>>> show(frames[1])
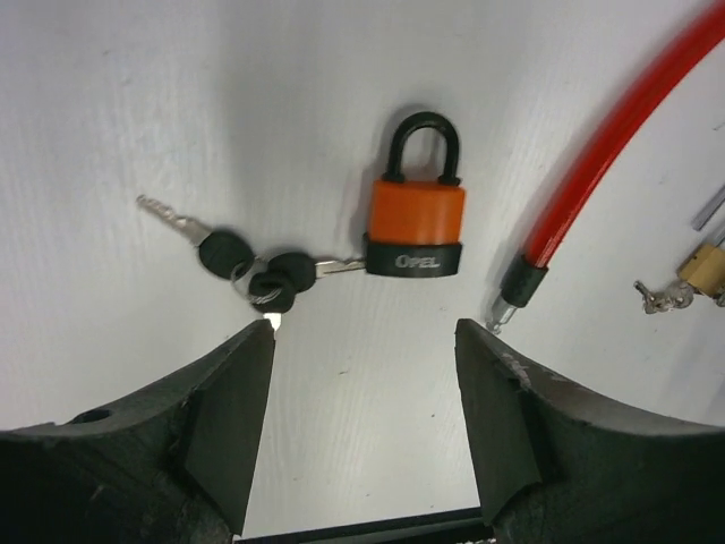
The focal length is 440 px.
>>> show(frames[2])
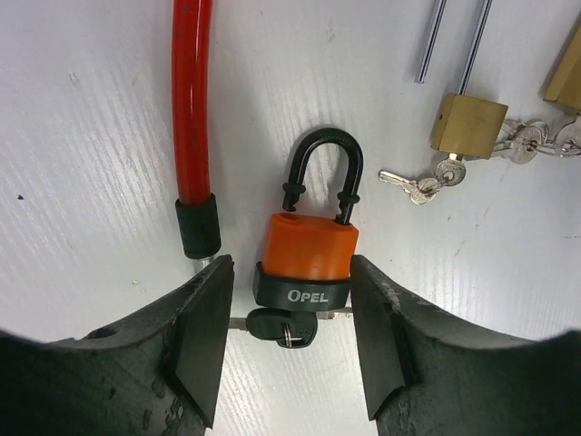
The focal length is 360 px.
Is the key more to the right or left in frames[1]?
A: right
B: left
B

